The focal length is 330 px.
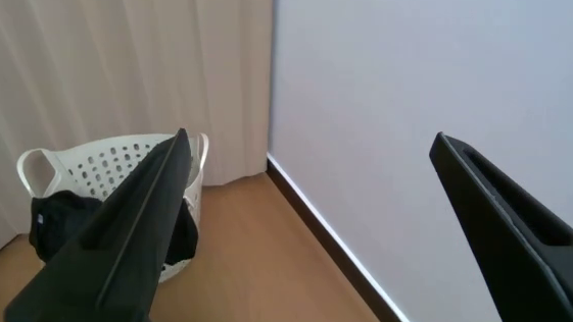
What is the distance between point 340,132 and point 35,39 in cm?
78.0

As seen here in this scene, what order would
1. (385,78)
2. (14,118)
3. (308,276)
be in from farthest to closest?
(308,276) > (14,118) > (385,78)

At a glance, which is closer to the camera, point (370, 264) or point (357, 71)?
point (357, 71)

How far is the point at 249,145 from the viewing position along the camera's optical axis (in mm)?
1288

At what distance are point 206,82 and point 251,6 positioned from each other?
10.31 inches

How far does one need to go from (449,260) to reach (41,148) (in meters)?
1.027

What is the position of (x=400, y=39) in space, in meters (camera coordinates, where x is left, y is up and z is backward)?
(-0.223, 0.239, -0.648)

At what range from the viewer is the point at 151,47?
2.970ft

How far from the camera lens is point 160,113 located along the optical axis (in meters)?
1.038

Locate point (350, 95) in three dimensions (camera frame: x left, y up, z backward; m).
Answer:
(-0.159, 0.164, -0.826)

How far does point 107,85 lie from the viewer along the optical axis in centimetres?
93.4

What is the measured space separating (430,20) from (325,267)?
796mm

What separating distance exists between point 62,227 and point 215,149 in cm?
56.4

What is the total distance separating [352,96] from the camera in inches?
32.26

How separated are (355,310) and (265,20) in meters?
0.912

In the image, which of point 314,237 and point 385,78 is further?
point 314,237

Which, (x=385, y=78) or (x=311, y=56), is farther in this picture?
(x=311, y=56)

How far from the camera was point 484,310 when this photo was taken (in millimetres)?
649

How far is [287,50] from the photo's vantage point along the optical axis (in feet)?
3.370

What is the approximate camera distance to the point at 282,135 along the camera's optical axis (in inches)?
48.19

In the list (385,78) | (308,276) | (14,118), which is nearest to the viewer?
(385,78)

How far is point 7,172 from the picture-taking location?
0.921m

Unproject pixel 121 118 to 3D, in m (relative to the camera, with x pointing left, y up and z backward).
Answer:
(0.507, 0.130, -1.016)
